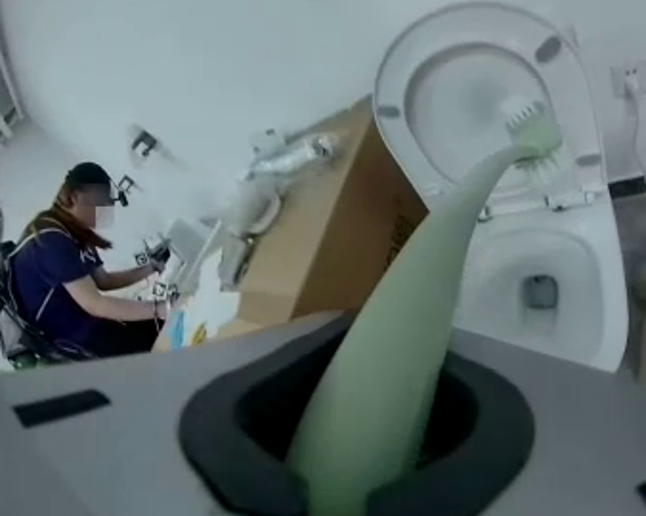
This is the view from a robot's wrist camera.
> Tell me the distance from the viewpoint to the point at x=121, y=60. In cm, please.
Estimated at 91.4 cm.
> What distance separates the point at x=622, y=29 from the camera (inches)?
Estimated at 9.9 in.
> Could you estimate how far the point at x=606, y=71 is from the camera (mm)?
About 340 mm from the camera.
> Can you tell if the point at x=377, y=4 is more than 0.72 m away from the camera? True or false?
False
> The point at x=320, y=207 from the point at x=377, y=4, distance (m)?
Roughly 0.453 m.
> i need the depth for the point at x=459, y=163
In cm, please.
It's about 47.3 cm away.
